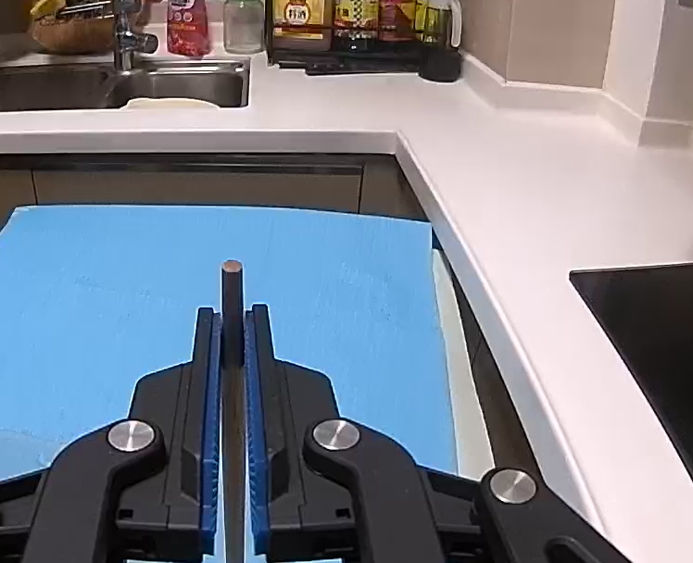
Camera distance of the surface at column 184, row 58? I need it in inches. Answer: 46.1 inches
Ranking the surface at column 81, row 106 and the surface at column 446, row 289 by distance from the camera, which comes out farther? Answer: the surface at column 81, row 106
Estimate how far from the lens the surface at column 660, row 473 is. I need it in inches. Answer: 14.0 inches
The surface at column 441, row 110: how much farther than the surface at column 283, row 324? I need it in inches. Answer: 16.3 inches
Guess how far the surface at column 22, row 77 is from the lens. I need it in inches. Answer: 42.5 inches
